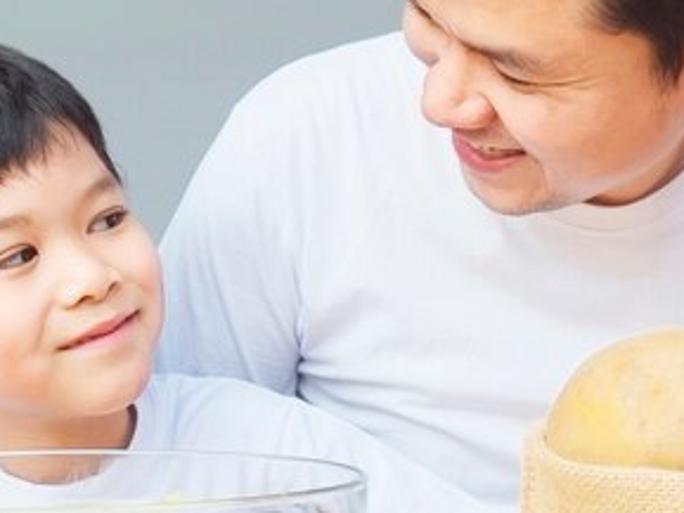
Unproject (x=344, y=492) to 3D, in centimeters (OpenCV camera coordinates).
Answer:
(0, 12, 107)

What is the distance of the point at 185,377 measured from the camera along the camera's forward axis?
68.9 inches

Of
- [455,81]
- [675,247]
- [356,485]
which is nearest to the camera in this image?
[356,485]

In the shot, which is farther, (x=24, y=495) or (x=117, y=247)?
(x=117, y=247)

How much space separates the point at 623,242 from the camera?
172 centimetres

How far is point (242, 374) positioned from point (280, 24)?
84 cm

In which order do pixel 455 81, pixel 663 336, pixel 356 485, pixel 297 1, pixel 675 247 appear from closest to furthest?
pixel 663 336 → pixel 356 485 → pixel 455 81 → pixel 675 247 → pixel 297 1

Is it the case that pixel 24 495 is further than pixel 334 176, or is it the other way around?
pixel 334 176

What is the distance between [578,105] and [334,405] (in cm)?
49

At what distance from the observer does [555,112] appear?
145cm

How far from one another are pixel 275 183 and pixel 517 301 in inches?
8.8

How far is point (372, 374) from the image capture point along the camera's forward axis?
71.4 inches

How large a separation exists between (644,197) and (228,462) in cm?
61

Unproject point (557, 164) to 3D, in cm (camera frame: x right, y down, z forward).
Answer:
(15, -6, 149)

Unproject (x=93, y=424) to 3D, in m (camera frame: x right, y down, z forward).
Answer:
(-0.19, 0.13, 1.64)

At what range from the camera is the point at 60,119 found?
63.1 inches

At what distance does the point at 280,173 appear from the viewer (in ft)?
5.94

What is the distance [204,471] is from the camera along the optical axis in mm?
1195

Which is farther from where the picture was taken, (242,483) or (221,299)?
(221,299)

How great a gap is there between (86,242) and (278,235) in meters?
0.28

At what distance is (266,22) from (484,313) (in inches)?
36.3

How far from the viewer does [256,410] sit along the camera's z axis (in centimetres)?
169

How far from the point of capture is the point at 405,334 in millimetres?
1792
